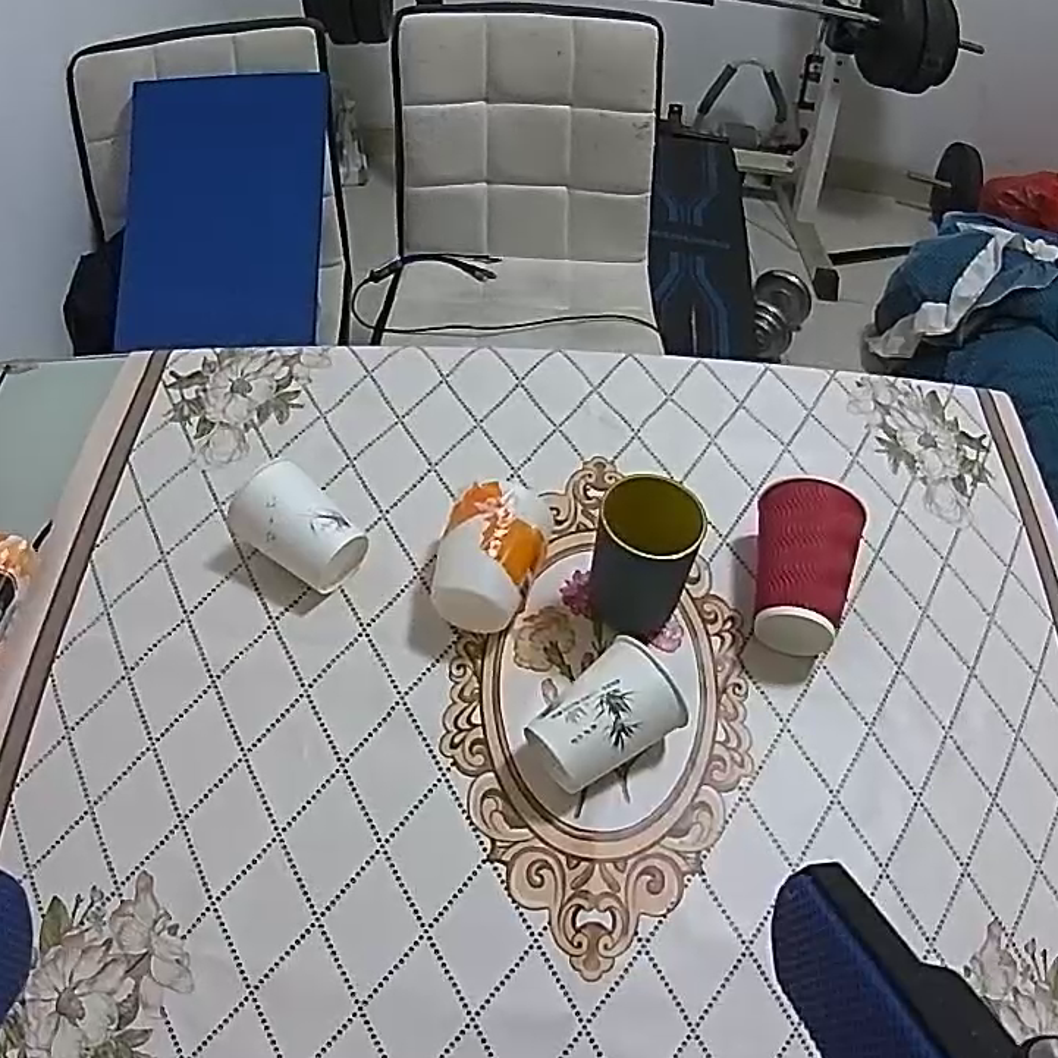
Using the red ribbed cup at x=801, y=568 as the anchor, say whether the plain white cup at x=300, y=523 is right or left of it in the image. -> Left.
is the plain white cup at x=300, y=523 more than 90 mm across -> No.
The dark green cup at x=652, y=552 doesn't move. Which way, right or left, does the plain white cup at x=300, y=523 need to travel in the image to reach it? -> Right.
